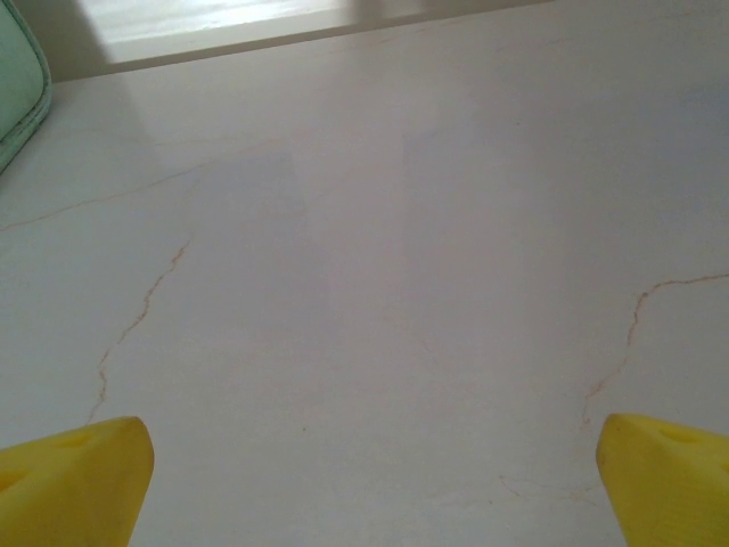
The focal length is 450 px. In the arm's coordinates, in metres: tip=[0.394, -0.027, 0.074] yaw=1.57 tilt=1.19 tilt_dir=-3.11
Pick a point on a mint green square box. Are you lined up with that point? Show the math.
Mint green square box: pixel (17, 91)
Spot straight below the gripper: (389, 515)
Gap right in the image: about -0.237 m
Gap up in the image: about 0.253 m
Image right, in the arm's axes = (cos(yaw), sin(yaw)) = (cos(1.57), sin(1.57)) = (0.001, 1.000)
Image up, in the arm's axes = (-sin(yaw), cos(yaw)) = (-1.000, 0.001)
Move = gap right * image right + gap up * image up = -0.237 * (0.001, 1.000) + 0.253 * (-1.000, 0.001) = (-0.253, -0.237) m
Target = tip + move = (0.394, -0.027) + (-0.253, -0.237) = (0.141, -0.264) m
Distance to move = sqrt((-0.253)^2 + (-0.237)^2) = 0.347 m
Lined up (within 0.02 m)? 0.347 >= 0.02, so no
